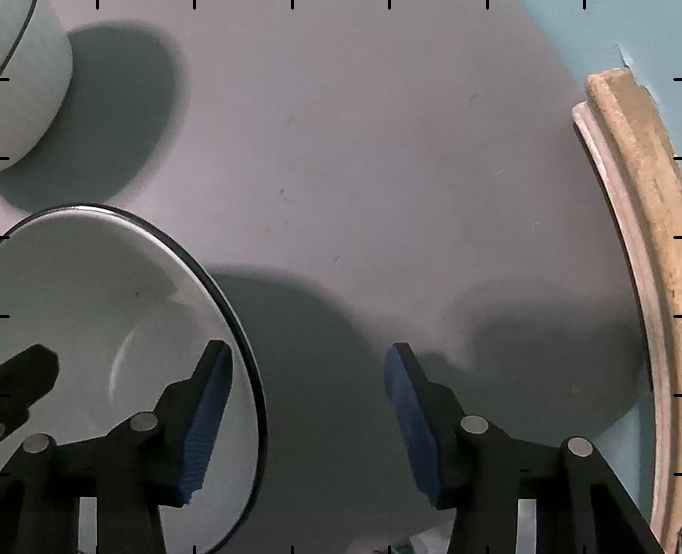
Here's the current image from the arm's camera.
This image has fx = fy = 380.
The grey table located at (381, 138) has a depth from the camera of 5.6 in.
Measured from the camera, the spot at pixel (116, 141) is 5.3 in away.
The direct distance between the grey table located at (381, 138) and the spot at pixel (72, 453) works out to 5.7 in.
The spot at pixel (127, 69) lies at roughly 5.3 in from the camera.
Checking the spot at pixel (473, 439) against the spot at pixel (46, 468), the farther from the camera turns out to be the spot at pixel (473, 439).
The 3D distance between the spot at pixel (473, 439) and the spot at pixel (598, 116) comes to 5.4 in.
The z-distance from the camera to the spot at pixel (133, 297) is 4.9 in.
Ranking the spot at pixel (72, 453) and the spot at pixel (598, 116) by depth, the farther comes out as the spot at pixel (598, 116).
